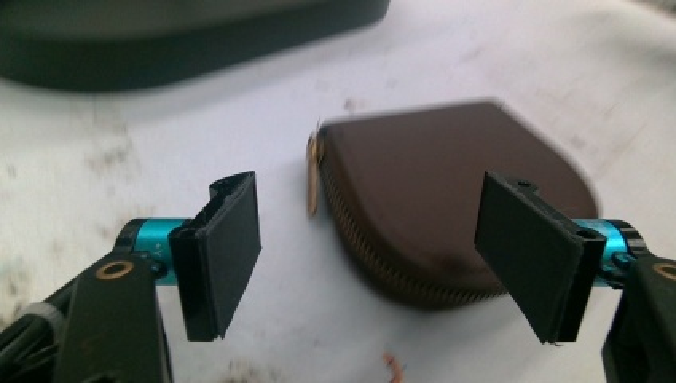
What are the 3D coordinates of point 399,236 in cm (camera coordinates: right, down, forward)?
(2.0, 1.5, 11.1)

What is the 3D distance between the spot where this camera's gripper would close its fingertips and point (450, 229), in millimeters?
28

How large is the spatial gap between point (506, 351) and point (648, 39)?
45.7cm

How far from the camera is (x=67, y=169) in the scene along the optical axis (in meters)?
0.136

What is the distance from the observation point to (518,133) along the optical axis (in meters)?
0.164

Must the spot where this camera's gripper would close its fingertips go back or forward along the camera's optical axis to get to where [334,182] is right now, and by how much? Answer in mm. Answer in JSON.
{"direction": "forward", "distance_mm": 20}

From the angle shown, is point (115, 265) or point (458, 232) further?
point (458, 232)

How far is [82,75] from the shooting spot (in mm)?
156

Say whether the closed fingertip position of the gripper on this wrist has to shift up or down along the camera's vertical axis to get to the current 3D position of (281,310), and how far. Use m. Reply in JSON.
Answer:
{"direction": "down", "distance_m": 0.034}

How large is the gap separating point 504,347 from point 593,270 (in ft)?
0.215

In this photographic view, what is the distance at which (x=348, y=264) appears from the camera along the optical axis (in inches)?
5.16

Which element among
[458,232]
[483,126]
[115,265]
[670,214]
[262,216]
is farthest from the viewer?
[670,214]

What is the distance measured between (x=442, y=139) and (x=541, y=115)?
122 millimetres

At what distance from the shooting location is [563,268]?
0.229ft

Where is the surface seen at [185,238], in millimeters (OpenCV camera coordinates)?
(-30, 10, 68)

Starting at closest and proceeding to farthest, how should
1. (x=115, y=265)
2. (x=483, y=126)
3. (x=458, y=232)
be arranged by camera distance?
(x=115, y=265)
(x=458, y=232)
(x=483, y=126)

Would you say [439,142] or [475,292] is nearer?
[475,292]

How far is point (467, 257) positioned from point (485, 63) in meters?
0.210

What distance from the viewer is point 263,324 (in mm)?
112

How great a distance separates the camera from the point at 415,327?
0.120 metres

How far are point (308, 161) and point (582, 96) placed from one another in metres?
0.234

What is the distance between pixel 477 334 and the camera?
0.122m

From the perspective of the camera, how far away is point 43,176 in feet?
0.432

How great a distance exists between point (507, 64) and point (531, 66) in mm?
25

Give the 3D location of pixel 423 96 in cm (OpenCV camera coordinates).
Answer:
(5.4, -5.9, 21.6)

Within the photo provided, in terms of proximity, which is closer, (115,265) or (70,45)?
(115,265)

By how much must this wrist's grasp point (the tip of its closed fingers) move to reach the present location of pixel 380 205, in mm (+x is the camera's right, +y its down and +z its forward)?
(4, -2, 6)
